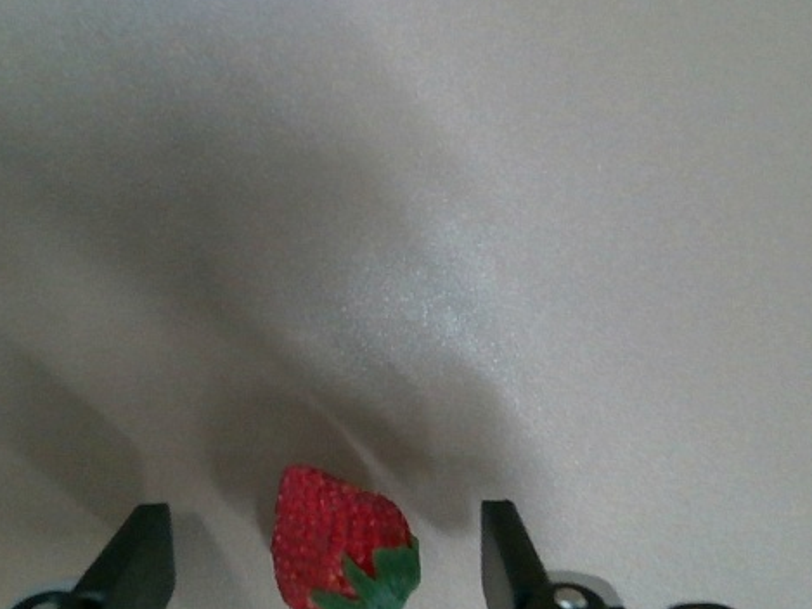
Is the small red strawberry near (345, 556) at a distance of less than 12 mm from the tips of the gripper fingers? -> no
